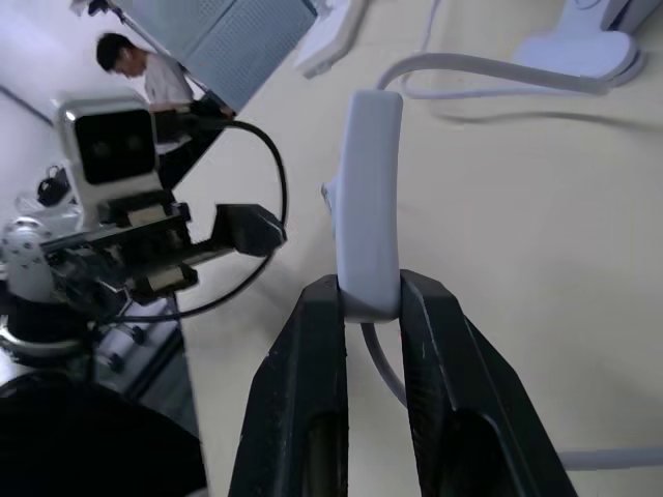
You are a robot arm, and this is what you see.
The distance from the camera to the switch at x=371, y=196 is 3.7 inches.
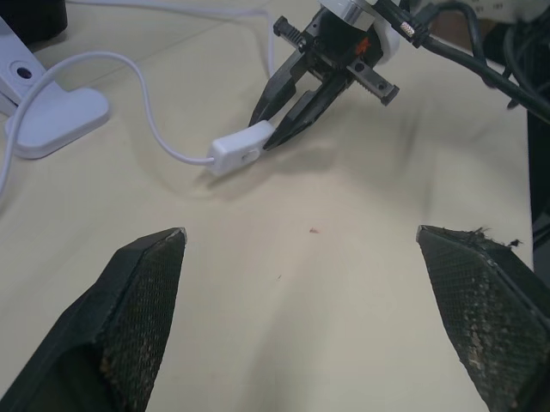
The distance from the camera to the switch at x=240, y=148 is 9.0 inches.
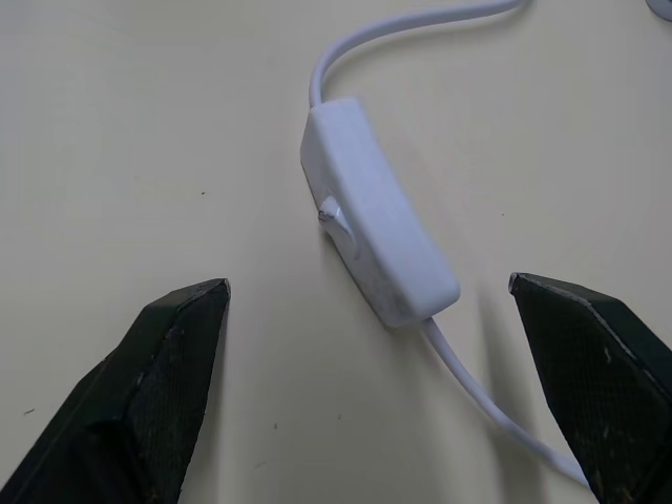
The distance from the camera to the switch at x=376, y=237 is 3.6 inches.
